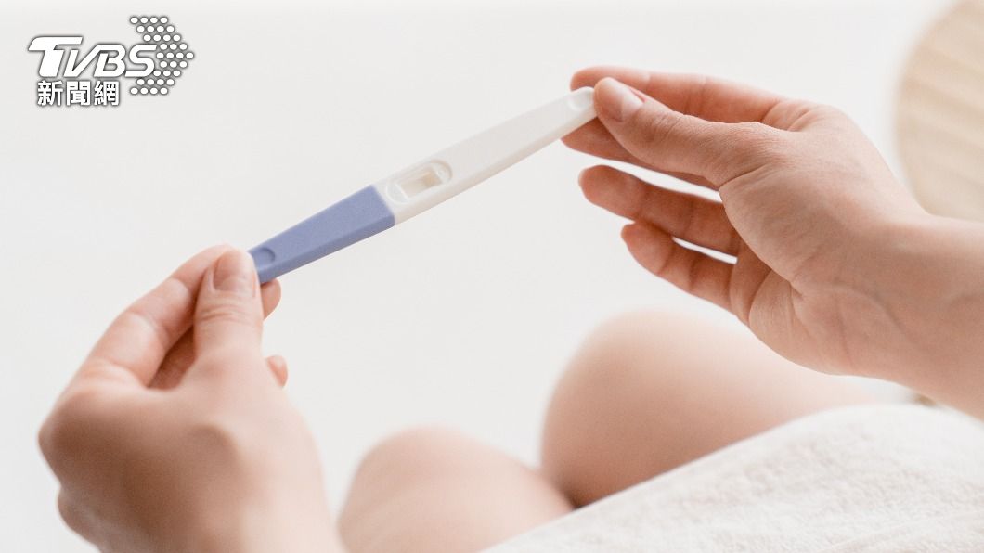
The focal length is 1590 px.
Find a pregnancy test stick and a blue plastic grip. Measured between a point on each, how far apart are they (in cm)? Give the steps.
Pregnancy test stick: at (420, 185), depth ~ 57.4 cm
Blue plastic grip: at (323, 233), depth ~ 54.7 cm
Difference in the image plane ~ 3.7 cm
Depth difference = 57.4 - 54.7 = 2.7 cm
Straight-line distance = sqrt(difference in the image plane**2 + depth difference**2) = sqrt(3.7**2 + 2.7**2) = 4.6 cm
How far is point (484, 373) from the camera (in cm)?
84.4
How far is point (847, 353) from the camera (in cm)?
52.5
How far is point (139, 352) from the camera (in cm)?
48.6
